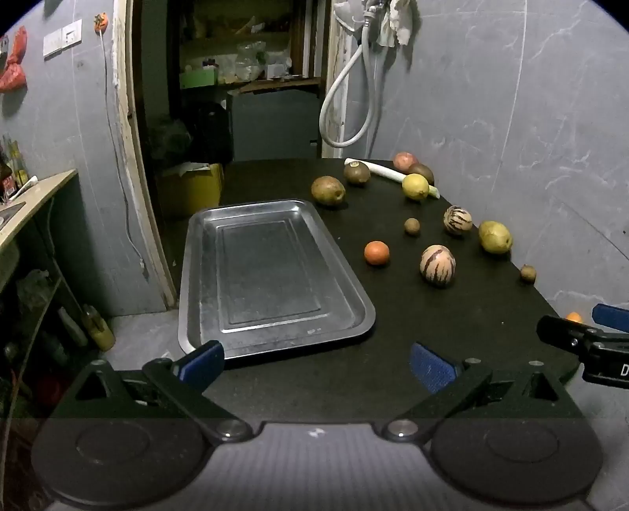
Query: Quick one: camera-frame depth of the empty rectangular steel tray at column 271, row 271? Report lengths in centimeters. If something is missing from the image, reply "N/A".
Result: 38.1
